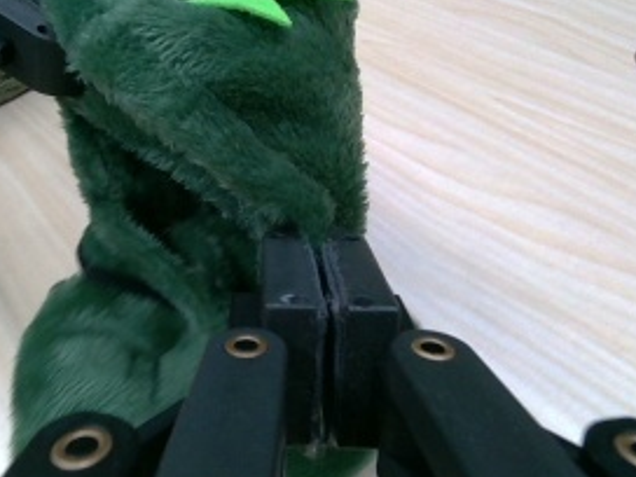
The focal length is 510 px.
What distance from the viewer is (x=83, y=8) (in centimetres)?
10.5

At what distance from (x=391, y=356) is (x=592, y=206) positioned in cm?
22.0

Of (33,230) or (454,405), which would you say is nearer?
(454,405)

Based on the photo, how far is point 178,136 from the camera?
8.8cm

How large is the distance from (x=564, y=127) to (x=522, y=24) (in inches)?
4.02

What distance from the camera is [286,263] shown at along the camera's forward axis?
8.9cm

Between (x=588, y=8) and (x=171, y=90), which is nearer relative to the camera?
(x=171, y=90)

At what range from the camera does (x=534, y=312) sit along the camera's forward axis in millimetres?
222

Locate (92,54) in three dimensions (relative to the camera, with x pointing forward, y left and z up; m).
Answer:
(0.102, 0.048, 0.039)

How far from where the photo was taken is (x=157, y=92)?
4.04 inches

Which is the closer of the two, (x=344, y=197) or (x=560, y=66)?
(x=344, y=197)

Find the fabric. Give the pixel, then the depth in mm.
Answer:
(209, 111), 88 mm

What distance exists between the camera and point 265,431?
2.13 inches

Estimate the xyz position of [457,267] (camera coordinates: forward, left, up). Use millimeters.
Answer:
(236, -61, -13)

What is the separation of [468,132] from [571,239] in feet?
0.266

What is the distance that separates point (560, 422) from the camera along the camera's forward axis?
0.641ft

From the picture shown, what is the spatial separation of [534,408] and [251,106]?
165 mm

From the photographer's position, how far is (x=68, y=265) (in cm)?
24.3
